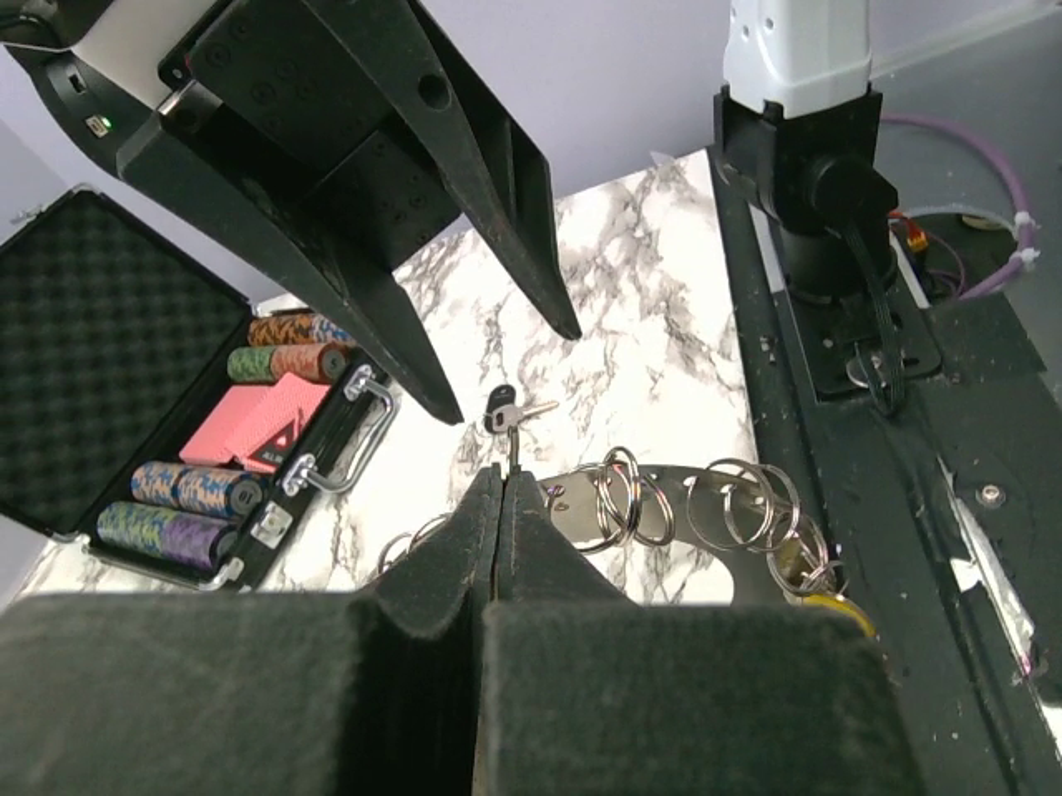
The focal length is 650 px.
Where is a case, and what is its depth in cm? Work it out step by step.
Position in the image: (120, 335)
Opposite edges: (59, 541), (218, 280)
Span in pixels = √((218 − 59)² + (541 − 280)²) = 306 px
Real span ≈ 30.0 cm
Depth = focal length × real span ÷ span in pixels = 650 × 30.0 ÷ 306 = 63.7 cm
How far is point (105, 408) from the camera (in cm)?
61.8
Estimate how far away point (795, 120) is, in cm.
32.6
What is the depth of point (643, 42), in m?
0.618
